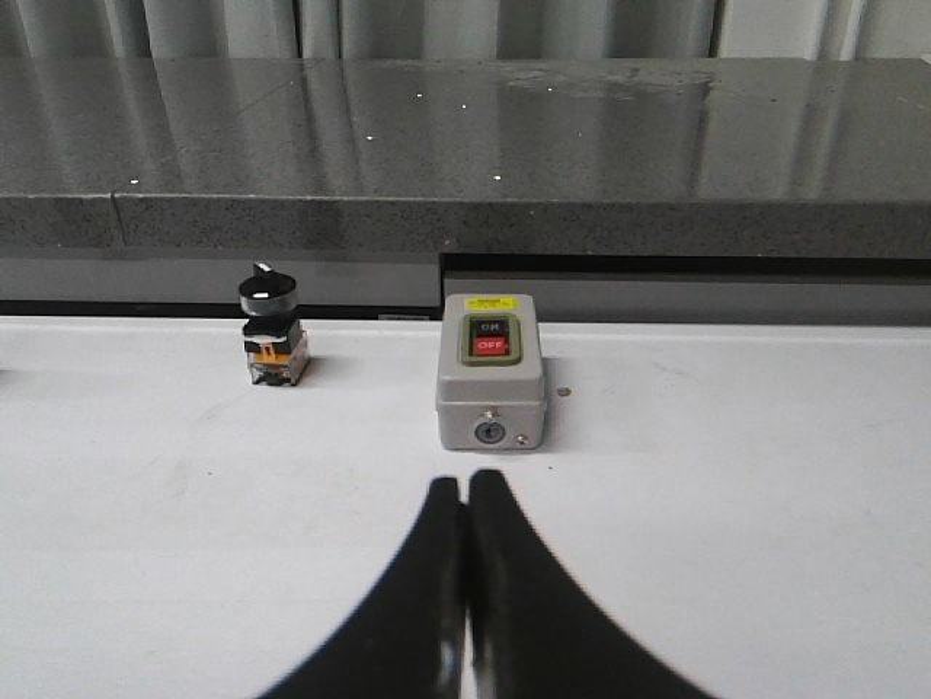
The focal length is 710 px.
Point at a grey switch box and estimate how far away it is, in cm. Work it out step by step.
Pixel: (489, 377)
Opposite edges: (438, 372), (543, 372)
Size in the image = 543 - 438 = 105 px
Physical size ≈ 5.5 cm
Distance from the camera = focal length · physical size / size in the image = 710 · 5.5 / 105 = 37.2 cm
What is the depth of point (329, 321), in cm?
52.9
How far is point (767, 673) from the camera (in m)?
0.276
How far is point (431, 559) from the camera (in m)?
0.085
